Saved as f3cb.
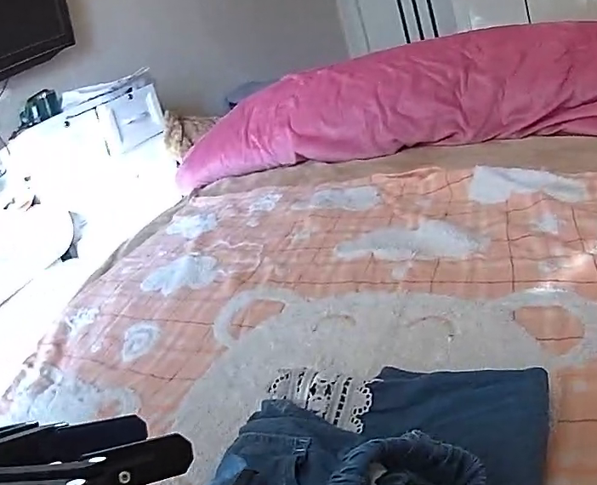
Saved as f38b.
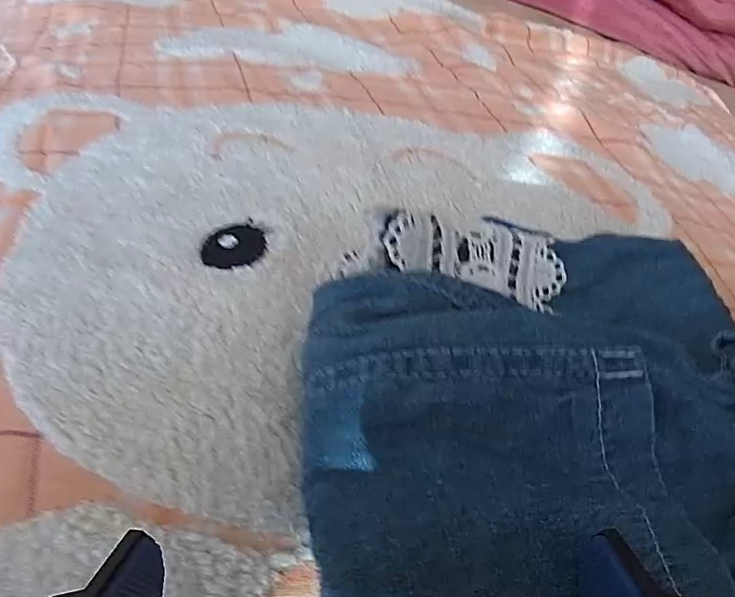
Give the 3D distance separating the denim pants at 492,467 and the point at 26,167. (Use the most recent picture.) 0.25 m.
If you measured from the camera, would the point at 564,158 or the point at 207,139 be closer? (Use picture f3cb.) The point at 564,158.
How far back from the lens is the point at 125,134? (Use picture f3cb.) 1.79 m.
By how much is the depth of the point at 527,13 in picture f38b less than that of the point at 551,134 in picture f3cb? 0.13 m.
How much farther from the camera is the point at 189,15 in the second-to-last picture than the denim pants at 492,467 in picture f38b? 2.31 m.
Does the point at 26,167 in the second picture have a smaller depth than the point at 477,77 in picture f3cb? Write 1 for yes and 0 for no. 1
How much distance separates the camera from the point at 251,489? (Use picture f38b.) 0.15 m.
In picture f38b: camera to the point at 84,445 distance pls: 0.15 m.
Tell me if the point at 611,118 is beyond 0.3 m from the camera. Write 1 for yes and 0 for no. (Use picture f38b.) 1
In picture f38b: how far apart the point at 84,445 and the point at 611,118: 0.42 m.
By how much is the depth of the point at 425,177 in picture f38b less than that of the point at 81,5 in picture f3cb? 1.65 m.
